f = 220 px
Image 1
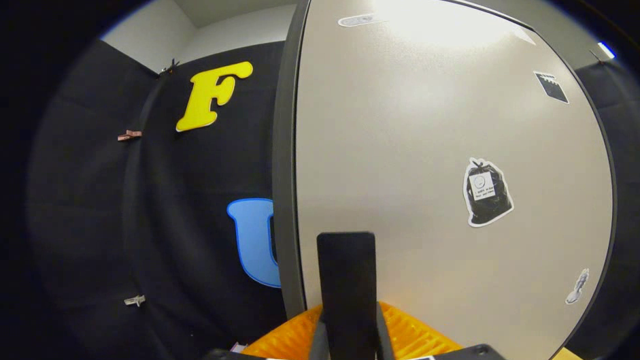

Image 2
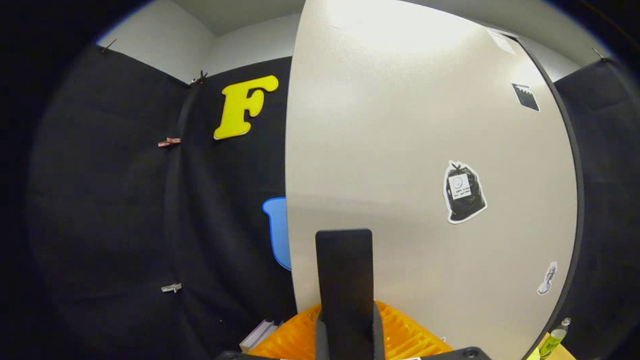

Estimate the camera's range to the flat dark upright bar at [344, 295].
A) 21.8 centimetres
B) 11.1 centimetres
B) 11.1 centimetres
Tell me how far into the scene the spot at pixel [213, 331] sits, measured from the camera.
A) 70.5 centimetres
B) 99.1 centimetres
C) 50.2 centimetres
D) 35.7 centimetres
A) 70.5 centimetres
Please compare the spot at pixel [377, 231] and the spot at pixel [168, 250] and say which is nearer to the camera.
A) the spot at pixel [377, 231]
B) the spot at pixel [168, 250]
A) the spot at pixel [377, 231]
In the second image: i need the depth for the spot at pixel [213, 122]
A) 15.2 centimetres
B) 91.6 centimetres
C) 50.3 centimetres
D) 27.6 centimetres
B) 91.6 centimetres
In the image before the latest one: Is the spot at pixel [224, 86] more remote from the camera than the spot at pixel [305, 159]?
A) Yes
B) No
A) Yes
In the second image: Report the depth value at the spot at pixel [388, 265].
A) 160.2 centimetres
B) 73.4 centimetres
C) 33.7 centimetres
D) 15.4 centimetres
D) 15.4 centimetres
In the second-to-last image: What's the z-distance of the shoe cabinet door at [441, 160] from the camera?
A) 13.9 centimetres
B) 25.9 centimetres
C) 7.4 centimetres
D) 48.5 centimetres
A) 13.9 centimetres
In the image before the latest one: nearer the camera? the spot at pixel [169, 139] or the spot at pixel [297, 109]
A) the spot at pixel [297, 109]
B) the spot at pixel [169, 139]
A) the spot at pixel [297, 109]
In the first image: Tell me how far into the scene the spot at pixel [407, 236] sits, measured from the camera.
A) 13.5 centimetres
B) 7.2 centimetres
A) 13.5 centimetres
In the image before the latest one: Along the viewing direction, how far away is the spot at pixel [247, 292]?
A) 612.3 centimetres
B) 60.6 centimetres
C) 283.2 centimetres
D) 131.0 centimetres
B) 60.6 centimetres
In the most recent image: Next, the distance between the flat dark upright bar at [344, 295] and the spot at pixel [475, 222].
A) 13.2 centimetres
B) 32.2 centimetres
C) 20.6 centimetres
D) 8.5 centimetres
A) 13.2 centimetres
